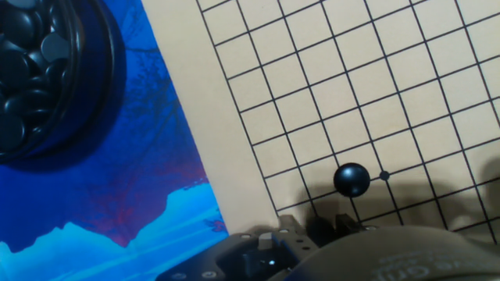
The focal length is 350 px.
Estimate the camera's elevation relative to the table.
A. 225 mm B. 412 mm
A
